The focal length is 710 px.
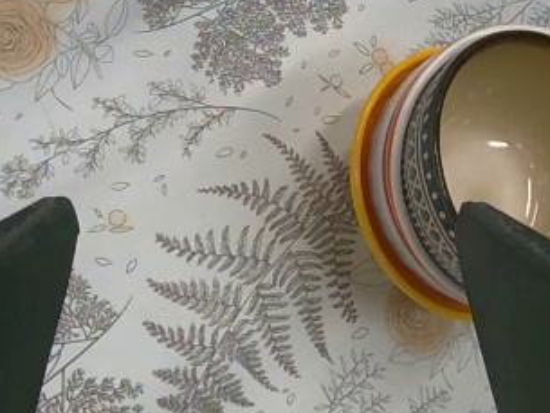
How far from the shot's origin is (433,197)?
0.818 ft

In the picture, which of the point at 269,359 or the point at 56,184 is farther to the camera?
the point at 269,359

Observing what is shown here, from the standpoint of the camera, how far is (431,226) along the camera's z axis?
0.846 feet

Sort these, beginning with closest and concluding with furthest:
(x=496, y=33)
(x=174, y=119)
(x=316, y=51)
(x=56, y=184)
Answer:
(x=496, y=33) → (x=56, y=184) → (x=174, y=119) → (x=316, y=51)

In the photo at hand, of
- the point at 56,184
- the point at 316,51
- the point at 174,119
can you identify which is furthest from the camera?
the point at 316,51

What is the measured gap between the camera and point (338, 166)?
35.5 centimetres

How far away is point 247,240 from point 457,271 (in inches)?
4.13

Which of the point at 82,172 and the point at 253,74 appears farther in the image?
the point at 253,74

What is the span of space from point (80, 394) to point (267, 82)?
0.16 m

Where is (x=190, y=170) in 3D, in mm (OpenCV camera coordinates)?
(-39, -17, 324)

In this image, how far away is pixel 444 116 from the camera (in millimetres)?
293

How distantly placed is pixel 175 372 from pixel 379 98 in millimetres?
148

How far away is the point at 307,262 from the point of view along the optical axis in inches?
13.48

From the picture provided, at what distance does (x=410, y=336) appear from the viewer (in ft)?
1.18

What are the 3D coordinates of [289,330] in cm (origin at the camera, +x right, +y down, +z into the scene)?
(0.7, 5.7, 33.5)

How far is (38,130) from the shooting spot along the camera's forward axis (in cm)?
30.0

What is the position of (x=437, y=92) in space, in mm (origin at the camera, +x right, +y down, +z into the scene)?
(59, -42, 256)

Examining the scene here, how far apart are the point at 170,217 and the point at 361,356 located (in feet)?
0.38

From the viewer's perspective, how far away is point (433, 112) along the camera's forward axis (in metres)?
0.25

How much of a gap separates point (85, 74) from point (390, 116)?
0.14 meters

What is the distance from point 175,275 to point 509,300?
0.21 meters

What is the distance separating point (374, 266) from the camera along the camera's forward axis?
0.36 metres
